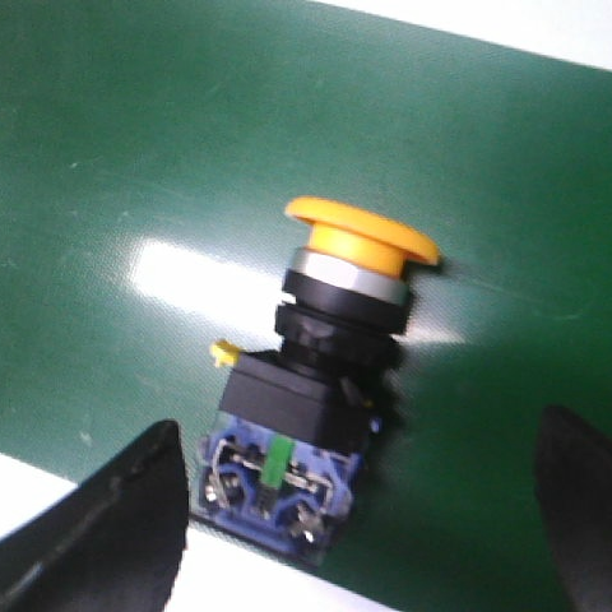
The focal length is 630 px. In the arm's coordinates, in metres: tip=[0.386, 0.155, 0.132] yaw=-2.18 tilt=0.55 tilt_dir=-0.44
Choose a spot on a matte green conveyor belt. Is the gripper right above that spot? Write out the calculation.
Matte green conveyor belt: pixel (589, 200)
Going straight down, the gripper lands at: (389, 446)
Error right in the image: about 0.055 m
Error up in the image: about 0.063 m
Image right, in the arm's axes = (cos(yaw), sin(yaw)) = (cos(-2.18), sin(-2.18)) = (-0.572, -0.820)
Image up, in the arm's axes = (-sin(yaw), cos(yaw)) = (0.820, -0.572)
Move = error right * image right + error up * image up = 0.055 * (-0.572, -0.820) + 0.063 * (0.820, -0.572) = (0.020, -0.081) m
Goal = tip + move = (0.386, 0.155) + (0.020, -0.081) = (0.406, 0.074) m
Distance to move = sqrt(0.020^2 + (-0.081)^2) = 0.083 m
Lined up (within 0.02 m)? 0.083 >= 0.02, so no
